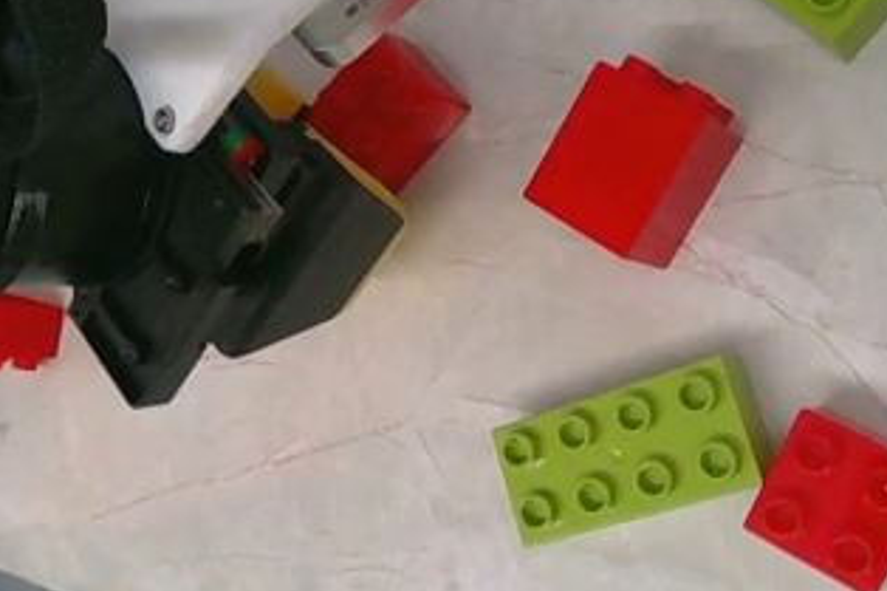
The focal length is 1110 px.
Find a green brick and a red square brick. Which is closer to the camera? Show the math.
Green brick: pixel (631, 448), depth ≈ 27.0 cm
Red square brick: pixel (846, 496), depth ≈ 24.4 cm
Comparison: 24.4 < 27.0
Answer: red square brick
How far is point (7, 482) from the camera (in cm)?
41.7
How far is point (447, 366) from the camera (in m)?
0.320
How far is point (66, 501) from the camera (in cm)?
40.0
